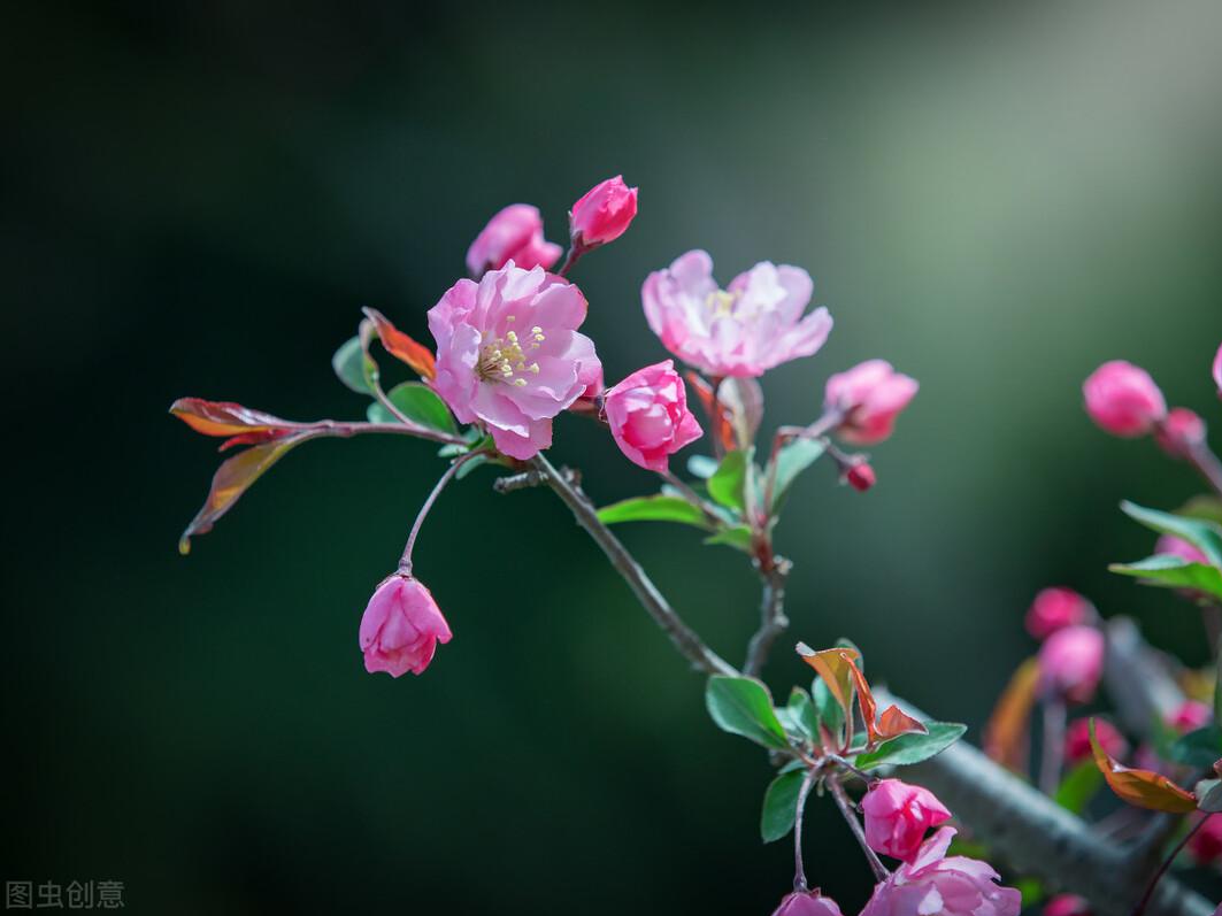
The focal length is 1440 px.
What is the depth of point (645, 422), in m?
0.273
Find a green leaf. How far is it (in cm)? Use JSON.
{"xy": [1178, 575], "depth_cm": 33.1}
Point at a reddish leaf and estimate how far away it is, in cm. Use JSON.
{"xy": [236, 483], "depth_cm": 28.5}
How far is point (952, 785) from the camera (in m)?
0.376
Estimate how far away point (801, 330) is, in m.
0.321
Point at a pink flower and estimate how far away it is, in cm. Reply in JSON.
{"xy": [512, 354], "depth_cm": 28.8}
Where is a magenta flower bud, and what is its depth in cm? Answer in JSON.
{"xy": [651, 416], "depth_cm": 27.2}
